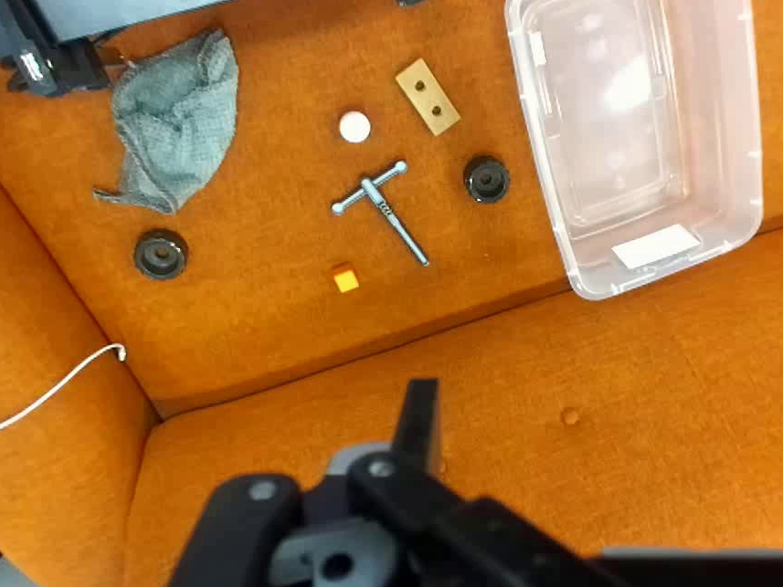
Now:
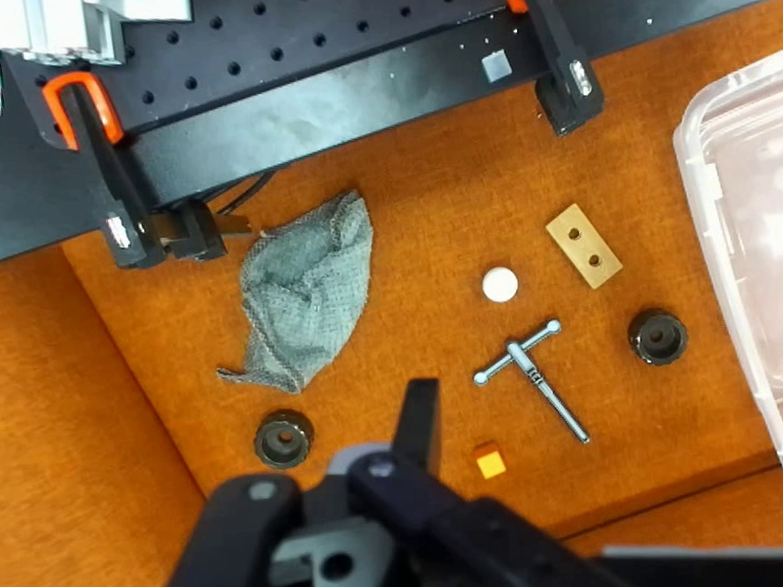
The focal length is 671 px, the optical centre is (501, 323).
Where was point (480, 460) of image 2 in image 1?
[337, 277]
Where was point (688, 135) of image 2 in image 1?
[511, 8]
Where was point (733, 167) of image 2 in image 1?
[554, 37]
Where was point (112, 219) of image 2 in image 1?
[26, 56]
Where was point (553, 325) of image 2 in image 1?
[400, 165]
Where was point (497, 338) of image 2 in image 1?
[352, 174]
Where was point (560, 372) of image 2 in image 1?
[406, 205]
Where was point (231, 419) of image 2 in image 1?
[109, 236]
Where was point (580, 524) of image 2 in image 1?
[420, 331]
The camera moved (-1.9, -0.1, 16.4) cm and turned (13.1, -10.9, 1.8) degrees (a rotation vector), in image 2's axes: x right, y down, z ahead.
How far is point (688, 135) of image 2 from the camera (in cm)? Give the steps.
Same point in image 1: (511, 8)
Lens distortion: small
Without the rotation = (511, 8) rotated by (-13.1, 10.9, -1.8) degrees = (628, 174)
Parallax in x = 628 - 688 = -60 px
Pixels from centre = 628 - 501 = 127 px
Depth = (focal length * move right - pixels from centre * move ahead) / parallax = (671 * (-1.9) - 127 * 16.4) / (-60) = (-1274.9 - 2082.8) / (-60) = -3357.7 / (-60) = 56.0 cm
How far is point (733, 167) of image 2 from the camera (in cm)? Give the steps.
Same point in image 1: (554, 37)
Lens distortion: small
Without the rotation = (554, 37) rotated by (-13.1, 10.9, -1.8) degrees = (672, 196)
Parallax in x = 672 - 733 = -61 px
Pixels from centre = 672 - 501 = 171 px
Depth = (focal length * move right - pixels from centre * move ahead) / parallax = (671 * (-1.9) - 171 * 16.4) / (-61) = (-1274.9 - 2804.4) / (-61) = -4079.3 / (-61) = 66.9 cm
